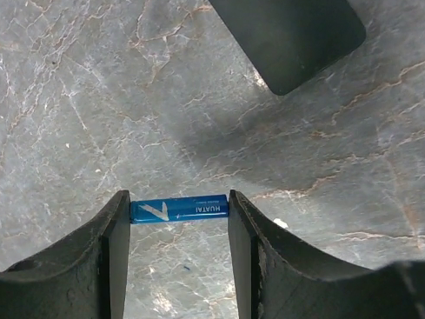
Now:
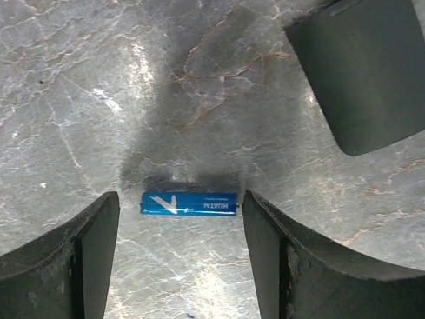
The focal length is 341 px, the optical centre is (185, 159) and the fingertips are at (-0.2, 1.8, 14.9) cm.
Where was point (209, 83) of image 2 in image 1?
[157, 44]
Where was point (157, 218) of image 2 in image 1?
[143, 170]
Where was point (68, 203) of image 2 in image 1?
[84, 160]
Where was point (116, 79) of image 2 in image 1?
[95, 52]
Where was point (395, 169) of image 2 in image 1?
[337, 107]
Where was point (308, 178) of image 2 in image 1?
[253, 124]
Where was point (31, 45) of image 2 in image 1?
[44, 35]
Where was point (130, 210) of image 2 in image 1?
[124, 164]
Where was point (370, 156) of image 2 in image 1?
[306, 96]
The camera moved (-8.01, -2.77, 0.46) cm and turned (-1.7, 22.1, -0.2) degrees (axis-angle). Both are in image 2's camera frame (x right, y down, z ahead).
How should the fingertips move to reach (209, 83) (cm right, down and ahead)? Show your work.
Match in image 1: (157, 44)
Lens distortion: small
With the camera's turn undone = (157, 44) rotated by (1.7, -22.1, 0.2) degrees = (12, 18)
Parallax in x = 12 - 209 = -197 px
Pixels from centre = 12 - 185 = -173 px
Depth = (focal length · move right - pixels from centre · move ahead) / parallax = (341 · (-8.01) - (-173) · 0.46) / (-197) = (-2731.41 - (-79.58)) / (-197) = -2651.83 / (-197) = 13.5 cm
Right of the camera = (x - centre x) · depth / focal length = (209 - 185) · 13.5 / 341 = 1.0 cm
Down from the camera = (y - centre y) · depth / focal length = (83 - 159) · 13.5 / 341 = -3.0 cm
Offset = (right, down, depth) - fingertips = (1.0, -3.0, 13.5) - (-0.2, 1.8, 14.9) = (1.2, -4.8, -1.4) cm
Between the fingers? no
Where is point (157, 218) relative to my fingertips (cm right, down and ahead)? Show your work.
Match in image 1: (143, 170)
Lens distortion: small
With the camera's turn undone = (143, 170) rotated by (1.7, -22.1, 0.2) degrees = (-5, 160)
Parallax in x = -5 - 157 = -162 px
Pixels from centre = -5 - 185 = -190 px
Depth = (focal length · move right - pixels from centre · move ahead) / parallax = (341 · (-8.01) - (-190) · 0.46) / (-162) = (-2731.41 - (-87.4)) / (-162) = -2644.01 / (-162) = 16.3 cm
Right of the camera = (x - centre x) · depth / focal length = (157 - 185) · 16.3 / 341 = -1.3 cm
Down from the camera = (y - centre y) · depth / focal length = (218 - 159) · 16.3 / 341 = 2.8 cm
Offset = (right, down, depth) - fingertips = (-1.3, 2.8, 16.3) - (-0.2, 1.8, 14.9) = (-1.1, 1.0, 1.4) cm
Between the fingers? maybe
